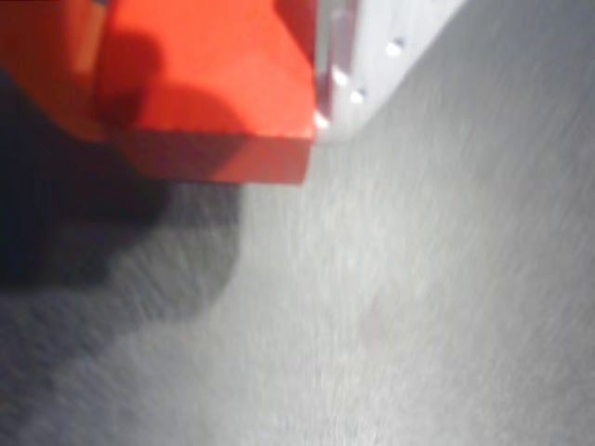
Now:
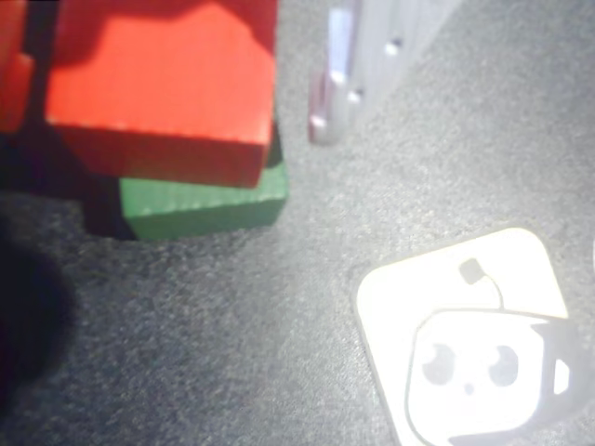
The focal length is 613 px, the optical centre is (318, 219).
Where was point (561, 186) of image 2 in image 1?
out of view
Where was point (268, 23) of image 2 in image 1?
moved
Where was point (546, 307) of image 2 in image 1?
out of view
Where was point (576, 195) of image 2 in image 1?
out of view
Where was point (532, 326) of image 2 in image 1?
out of view
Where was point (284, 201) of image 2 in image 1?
moved
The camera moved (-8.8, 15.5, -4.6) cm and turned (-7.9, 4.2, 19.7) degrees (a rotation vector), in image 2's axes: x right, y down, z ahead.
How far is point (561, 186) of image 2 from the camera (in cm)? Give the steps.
Same point in image 1: out of view, so can't triangulate
Depth by eye ≈ 14.7 cm
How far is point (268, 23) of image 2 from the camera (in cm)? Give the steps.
Same point in image 1: it moved, so can't triangulate
Depth by eye ≈ 8.5 cm
